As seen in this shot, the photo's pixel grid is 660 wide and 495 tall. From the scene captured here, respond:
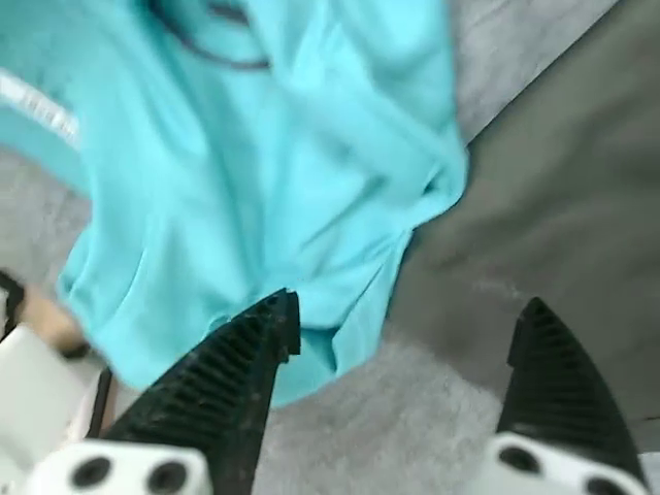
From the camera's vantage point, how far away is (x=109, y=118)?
7.07 inches

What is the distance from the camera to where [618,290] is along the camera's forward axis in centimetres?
18.7

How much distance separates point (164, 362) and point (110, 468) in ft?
0.495

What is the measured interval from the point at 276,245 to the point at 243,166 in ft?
0.120

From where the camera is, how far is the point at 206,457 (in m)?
0.079

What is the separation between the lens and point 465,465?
26.3 centimetres

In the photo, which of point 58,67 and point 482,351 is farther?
point 482,351

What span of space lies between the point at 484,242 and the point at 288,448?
6.19 inches

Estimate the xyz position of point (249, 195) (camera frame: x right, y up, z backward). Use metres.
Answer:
(-0.031, 0.019, -0.193)

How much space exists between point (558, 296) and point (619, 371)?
0.049m

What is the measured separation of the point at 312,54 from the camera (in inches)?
6.61

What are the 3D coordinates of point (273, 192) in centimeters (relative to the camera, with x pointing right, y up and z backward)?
(-2.1, 2.0, -19.3)

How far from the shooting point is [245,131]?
18.3 centimetres

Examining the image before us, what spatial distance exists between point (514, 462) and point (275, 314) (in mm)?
64

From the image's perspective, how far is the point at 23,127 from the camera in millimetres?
182

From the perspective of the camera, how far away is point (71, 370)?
9.34 inches

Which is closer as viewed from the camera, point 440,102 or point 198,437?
point 198,437

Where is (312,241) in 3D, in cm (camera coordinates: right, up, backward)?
(-0.5, 0.0, -19.9)

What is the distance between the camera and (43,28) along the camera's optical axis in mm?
167

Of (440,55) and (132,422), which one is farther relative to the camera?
(440,55)

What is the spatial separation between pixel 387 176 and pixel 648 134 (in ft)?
0.301

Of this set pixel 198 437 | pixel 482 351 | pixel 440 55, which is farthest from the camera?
pixel 482 351

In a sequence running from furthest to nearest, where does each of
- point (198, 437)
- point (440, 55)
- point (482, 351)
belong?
point (482, 351)
point (440, 55)
point (198, 437)
